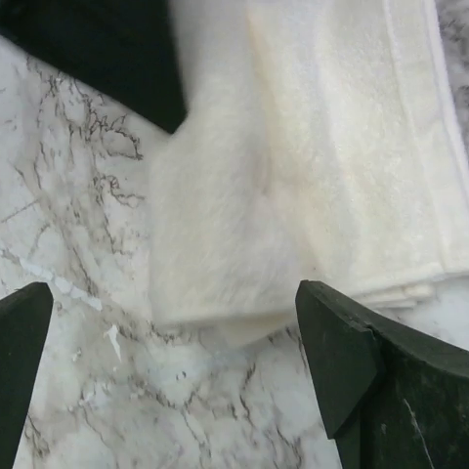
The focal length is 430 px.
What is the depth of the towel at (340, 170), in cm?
19.4
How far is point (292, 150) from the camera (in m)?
0.21
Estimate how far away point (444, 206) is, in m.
0.19
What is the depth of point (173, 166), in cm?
17.8
